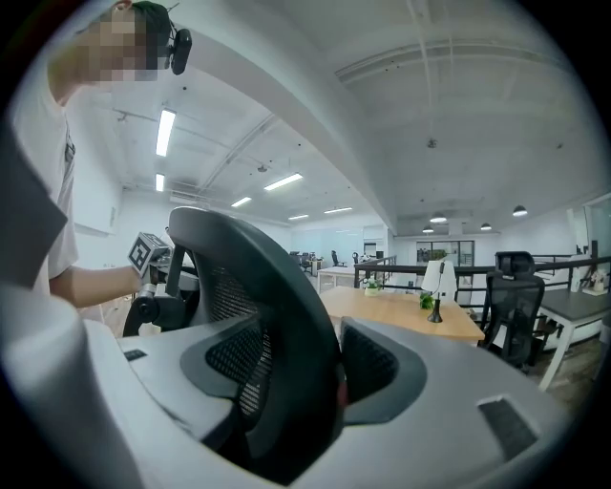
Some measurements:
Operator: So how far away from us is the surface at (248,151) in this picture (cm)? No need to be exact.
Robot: ~302 centimetres
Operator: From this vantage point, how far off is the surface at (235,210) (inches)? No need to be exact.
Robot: ~229 inches
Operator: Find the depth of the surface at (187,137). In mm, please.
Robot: ~2063 millimetres
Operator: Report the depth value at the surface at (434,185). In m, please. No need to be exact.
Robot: ~3.56 metres
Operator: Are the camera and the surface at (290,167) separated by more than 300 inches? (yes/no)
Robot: No
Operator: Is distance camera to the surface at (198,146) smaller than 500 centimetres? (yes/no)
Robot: Yes
